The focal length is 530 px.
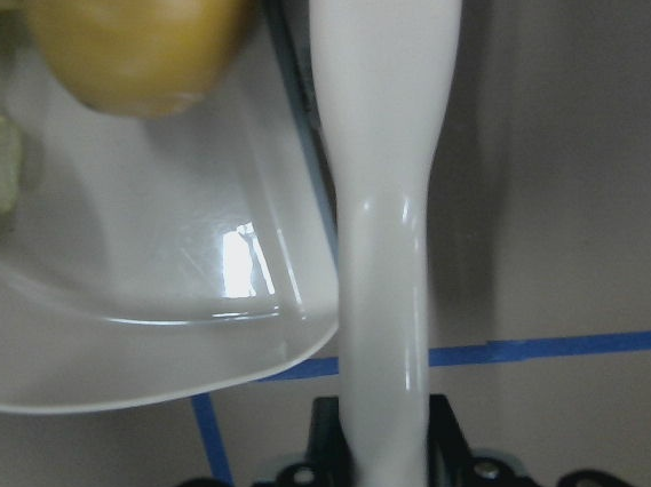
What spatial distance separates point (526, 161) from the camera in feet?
0.657

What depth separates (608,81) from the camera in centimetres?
18.7

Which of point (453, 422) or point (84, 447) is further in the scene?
point (84, 447)

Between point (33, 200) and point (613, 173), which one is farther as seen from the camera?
point (33, 200)

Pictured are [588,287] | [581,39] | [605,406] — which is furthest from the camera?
[605,406]

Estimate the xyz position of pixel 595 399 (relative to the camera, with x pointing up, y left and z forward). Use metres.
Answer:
(-0.072, -0.124, 0.239)

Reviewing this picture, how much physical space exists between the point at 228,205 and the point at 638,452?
8.81 inches

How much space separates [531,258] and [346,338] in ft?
0.348

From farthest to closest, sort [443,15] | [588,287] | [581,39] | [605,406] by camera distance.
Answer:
[605,406], [588,287], [581,39], [443,15]

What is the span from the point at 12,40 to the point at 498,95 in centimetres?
18.2

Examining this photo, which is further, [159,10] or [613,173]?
[613,173]

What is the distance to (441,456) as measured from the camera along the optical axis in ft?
0.421

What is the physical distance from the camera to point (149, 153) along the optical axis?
0.694 feet

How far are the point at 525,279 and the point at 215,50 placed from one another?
0.493 feet

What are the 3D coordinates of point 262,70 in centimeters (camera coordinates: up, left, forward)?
(6.4, 2.3, 19.6)

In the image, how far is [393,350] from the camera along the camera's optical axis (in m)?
0.144

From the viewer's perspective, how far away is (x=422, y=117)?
14.1cm

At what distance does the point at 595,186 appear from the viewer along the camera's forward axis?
20.2 centimetres

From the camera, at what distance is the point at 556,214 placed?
207 mm

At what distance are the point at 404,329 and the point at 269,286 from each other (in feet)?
0.319

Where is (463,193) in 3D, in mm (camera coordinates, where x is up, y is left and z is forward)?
(20, -55, 207)

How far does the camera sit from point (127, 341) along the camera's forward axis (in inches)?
9.45

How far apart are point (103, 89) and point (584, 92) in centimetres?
16.6
